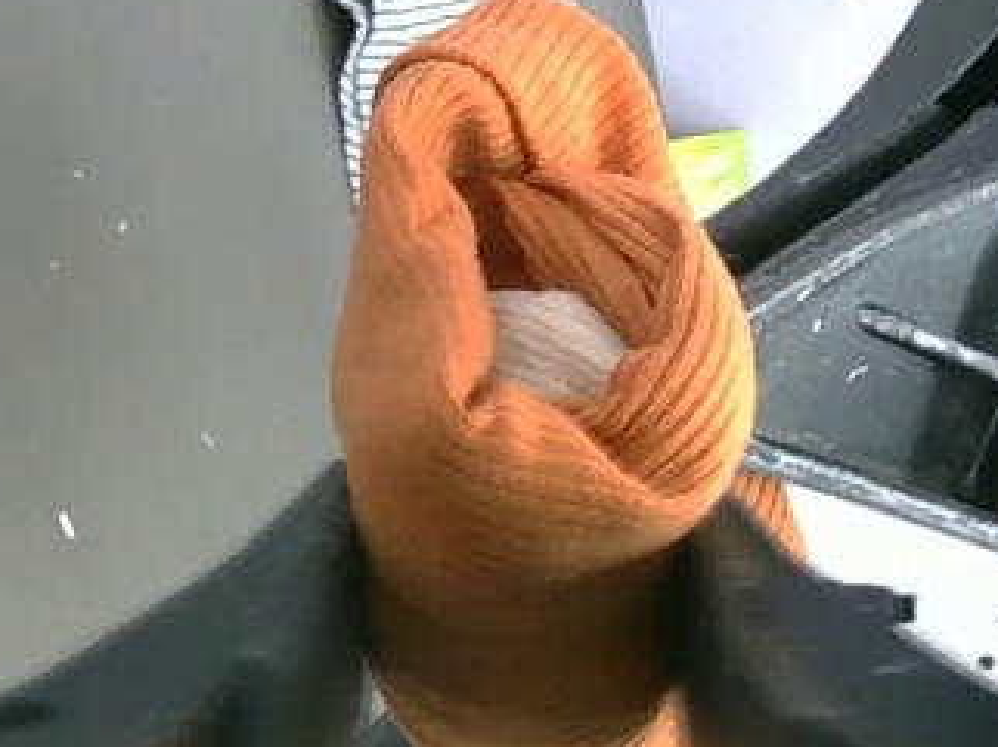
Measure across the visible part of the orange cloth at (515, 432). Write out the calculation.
True span ≈ 3.9 cm
Edges: (349, 457), (753, 397)
Span in the image = √((753 − 349)² + (457 − 397)²) = 408 px
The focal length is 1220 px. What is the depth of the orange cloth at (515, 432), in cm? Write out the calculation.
Distance from the camera = focal length × true span / span in the image = 1220 × 3.9 / 408 = 11.7 cm
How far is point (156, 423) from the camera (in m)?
0.364
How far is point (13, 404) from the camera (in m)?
0.318
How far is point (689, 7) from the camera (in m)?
0.826
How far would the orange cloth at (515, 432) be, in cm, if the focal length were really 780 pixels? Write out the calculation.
Distance from the camera = focal length × true span / span in the image = 780 × 3.9 / 408 = 7.5 cm
